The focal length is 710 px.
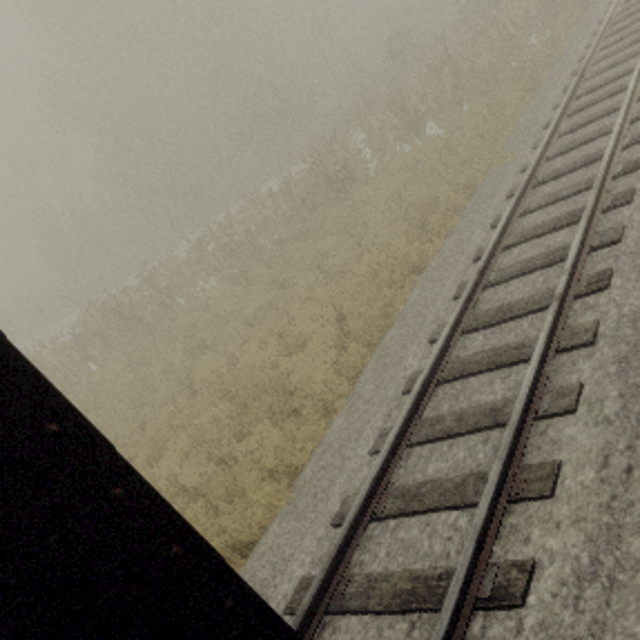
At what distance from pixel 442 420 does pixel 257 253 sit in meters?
15.9

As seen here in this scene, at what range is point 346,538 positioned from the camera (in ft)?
21.5

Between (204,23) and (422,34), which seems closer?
(204,23)

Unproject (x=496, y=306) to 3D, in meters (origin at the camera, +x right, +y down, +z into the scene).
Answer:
(2.26, -0.16, 8.94)

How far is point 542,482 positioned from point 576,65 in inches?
568

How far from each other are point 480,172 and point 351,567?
11.2 m

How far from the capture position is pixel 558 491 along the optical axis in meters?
5.58

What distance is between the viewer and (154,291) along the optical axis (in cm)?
2569

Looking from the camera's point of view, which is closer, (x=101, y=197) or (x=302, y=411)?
(x=302, y=411)

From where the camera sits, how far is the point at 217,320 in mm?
18863

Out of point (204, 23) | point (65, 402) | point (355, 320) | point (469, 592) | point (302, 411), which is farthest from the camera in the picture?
point (204, 23)

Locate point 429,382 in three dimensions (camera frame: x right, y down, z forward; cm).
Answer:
(130, 74, 823)

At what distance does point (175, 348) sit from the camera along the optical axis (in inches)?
748

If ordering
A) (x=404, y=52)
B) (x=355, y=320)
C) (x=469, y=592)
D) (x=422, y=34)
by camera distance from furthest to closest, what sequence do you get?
(x=422, y=34)
(x=404, y=52)
(x=355, y=320)
(x=469, y=592)

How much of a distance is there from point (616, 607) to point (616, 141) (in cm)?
823

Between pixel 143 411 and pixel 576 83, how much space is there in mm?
11726

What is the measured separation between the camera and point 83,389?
21.6 m

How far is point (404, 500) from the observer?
6705 mm

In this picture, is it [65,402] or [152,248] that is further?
[152,248]

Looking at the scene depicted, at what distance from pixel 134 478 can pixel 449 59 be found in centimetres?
2421
